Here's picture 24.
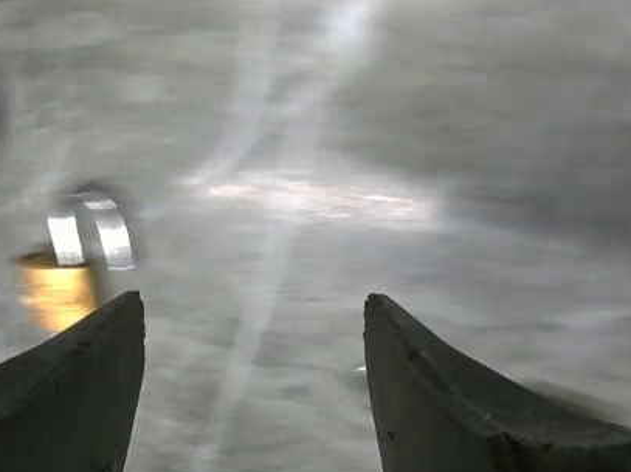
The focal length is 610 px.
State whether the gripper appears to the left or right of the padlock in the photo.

Right.

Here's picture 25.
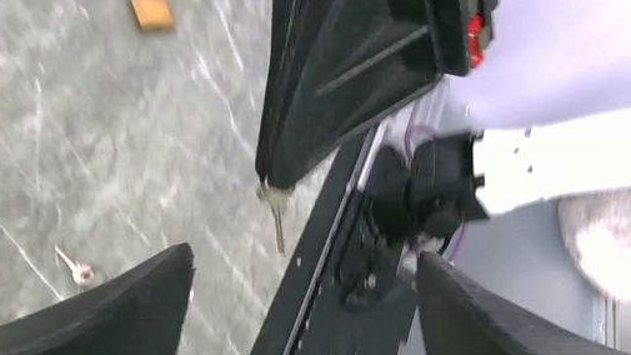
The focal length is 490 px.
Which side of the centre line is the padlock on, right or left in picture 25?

Left.

